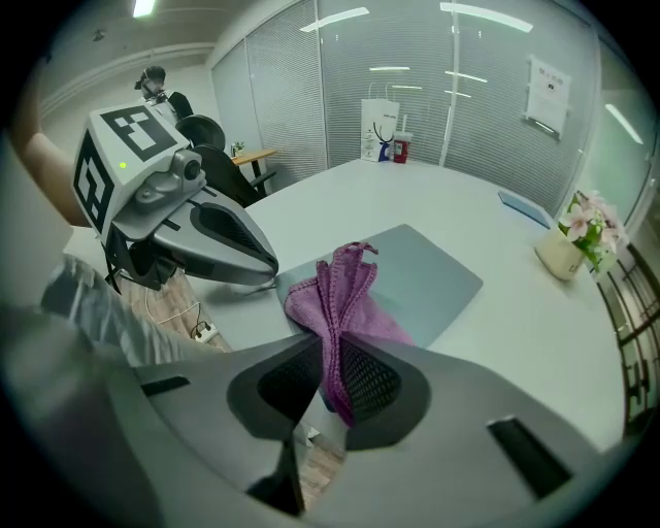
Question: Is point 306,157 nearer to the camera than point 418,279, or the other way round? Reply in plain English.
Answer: Point 418,279 is the nearer one.

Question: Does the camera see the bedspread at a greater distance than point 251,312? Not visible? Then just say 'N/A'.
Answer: N/A

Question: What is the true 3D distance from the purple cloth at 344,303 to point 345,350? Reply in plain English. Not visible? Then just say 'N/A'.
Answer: Around 3.3 centimeters.

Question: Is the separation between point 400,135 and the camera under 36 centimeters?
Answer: no

